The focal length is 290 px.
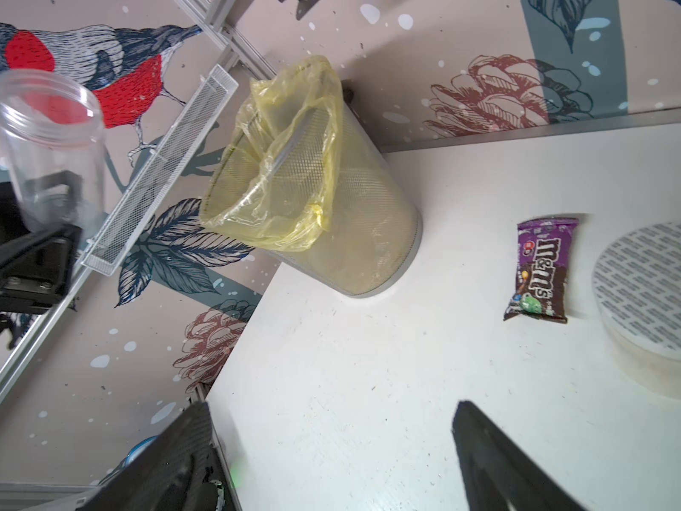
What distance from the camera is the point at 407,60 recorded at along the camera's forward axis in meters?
0.498

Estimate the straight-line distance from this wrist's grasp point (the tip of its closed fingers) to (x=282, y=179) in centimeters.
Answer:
25.1

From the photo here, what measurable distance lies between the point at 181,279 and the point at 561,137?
799mm

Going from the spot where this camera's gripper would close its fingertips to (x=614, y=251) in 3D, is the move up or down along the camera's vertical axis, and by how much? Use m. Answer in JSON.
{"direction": "up", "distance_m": 0.053}

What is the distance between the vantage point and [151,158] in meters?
0.592

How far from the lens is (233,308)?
31.60 inches

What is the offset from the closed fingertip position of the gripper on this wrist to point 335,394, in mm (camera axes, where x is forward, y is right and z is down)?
(370, -6, 159)

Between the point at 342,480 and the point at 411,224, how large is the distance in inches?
14.20

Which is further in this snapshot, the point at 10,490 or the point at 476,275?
the point at 10,490

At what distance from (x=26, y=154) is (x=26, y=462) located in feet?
2.591

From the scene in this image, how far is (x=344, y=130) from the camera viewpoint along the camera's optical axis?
34.4cm

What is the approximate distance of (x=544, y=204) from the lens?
383 mm

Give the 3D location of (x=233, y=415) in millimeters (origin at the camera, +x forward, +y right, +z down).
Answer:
(619, -234, 324)

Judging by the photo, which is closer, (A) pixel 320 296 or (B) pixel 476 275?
(B) pixel 476 275

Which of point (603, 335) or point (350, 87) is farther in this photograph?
point (350, 87)

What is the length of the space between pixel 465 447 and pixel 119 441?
92.4 centimetres

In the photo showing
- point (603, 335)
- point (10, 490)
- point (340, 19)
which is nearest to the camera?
point (603, 335)

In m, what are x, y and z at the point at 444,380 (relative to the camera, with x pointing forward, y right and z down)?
(0.366, 0.129, 0.146)

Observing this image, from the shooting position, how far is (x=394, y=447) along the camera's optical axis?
1.208 ft

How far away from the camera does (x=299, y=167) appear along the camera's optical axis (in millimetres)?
311

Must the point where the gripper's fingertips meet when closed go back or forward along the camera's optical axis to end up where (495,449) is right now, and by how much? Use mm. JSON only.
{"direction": "back", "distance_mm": 21}

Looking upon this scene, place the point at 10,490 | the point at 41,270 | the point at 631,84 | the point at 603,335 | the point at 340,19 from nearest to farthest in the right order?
1. the point at 41,270
2. the point at 603,335
3. the point at 631,84
4. the point at 340,19
5. the point at 10,490

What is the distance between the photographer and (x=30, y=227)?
22.7cm

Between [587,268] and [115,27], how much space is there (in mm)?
873

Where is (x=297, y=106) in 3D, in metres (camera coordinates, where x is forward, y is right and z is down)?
(0.452, -0.069, -0.222)

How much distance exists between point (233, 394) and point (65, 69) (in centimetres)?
69.8

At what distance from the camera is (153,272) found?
2.198 feet
